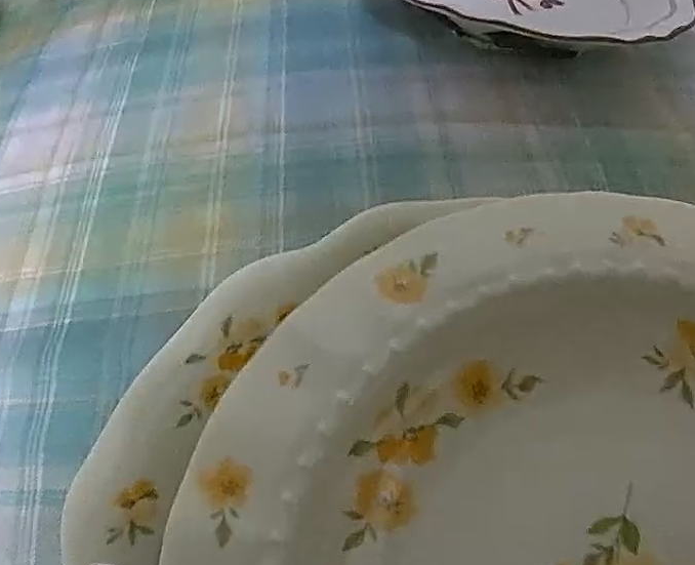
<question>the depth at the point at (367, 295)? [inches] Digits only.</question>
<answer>5.2</answer>
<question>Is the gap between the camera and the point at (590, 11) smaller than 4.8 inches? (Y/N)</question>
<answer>N</answer>
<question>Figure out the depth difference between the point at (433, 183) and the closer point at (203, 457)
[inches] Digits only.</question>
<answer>4.3</answer>
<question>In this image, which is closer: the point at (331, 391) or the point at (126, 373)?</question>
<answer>point at (331, 391)</answer>
